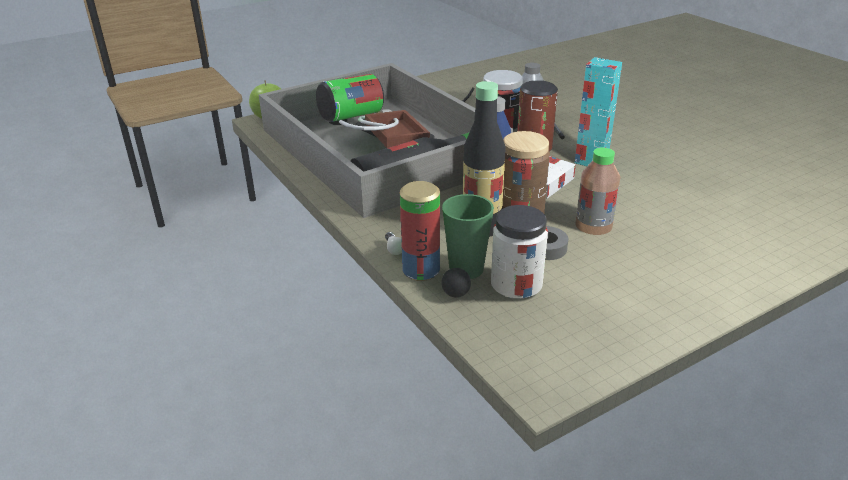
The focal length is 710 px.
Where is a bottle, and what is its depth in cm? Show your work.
Location: (598, 194)
Edges: (593, 234), (604, 148)
Apparent span = sqrt((604 - 593)**2 + (234 - 148)**2) = 87 px
True span ~ 13.3 cm
Distance from the camera = focal length * true span / apparent span = 710 * 13.3 / 87 = 108.5 cm
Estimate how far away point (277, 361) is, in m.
2.188
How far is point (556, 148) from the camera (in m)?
1.331
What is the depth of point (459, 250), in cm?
96.6
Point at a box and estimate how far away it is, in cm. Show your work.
Location: (597, 108)
Edges: (581, 110), (614, 115)
Apparent span = sqrt((614 - 581)**2 + (115 - 110)**2) = 33 px
True span ~ 5.5 cm
Distance from the camera = focal length * true span / apparent span = 710 * 5.5 / 33 = 118.3 cm
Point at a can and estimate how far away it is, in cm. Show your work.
Location: (538, 108)
Edges: (519, 113), (554, 116)
Apparent span = sqrt((554 - 519)**2 + (116 - 113)**2) = 35 px
True span ~ 6.3 cm
Distance from the camera = focal length * true span / apparent span = 710 * 6.3 / 35 = 127.8 cm
